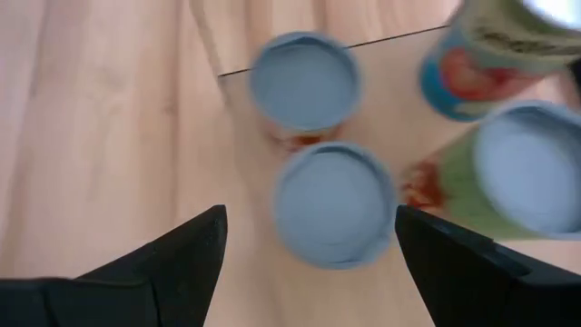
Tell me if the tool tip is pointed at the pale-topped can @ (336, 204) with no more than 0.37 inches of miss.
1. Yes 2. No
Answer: 2. No
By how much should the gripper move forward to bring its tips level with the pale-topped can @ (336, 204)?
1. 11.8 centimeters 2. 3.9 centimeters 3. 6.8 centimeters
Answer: 2. 3.9 centimeters
